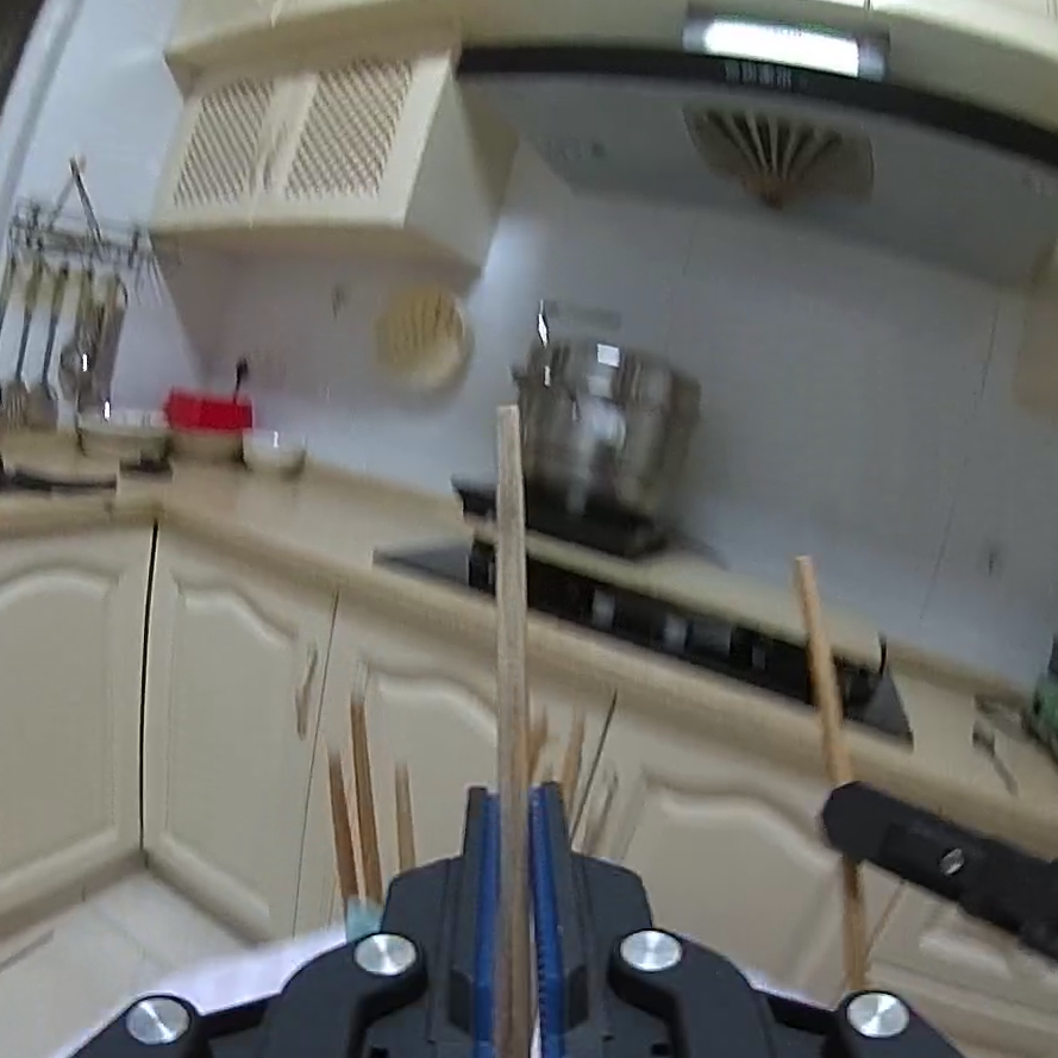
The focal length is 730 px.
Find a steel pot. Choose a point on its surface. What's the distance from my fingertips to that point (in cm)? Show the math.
Where the fingertips would meet: pixel (506, 816), depth: about 13.1 cm
Steel pot: pixel (608, 417), depth: about 100.7 cm
Forward = object depth - fingertip depth = 100.7 - 13.1 = 87.6 cm
Right of the fingertips: about 14.4 cm
Down from the fingertips: about -33.1 cm
Distance = sqrt(forward^2 + right^2 + down^2) = sqrt(87.6^2 + 14.4^2 + (-33.1)^2) = 94.7 cm
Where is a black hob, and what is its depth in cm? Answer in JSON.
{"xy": [628, 615], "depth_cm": 94.6}
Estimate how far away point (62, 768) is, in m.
1.090
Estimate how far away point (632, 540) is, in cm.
97.5
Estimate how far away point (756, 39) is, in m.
0.782
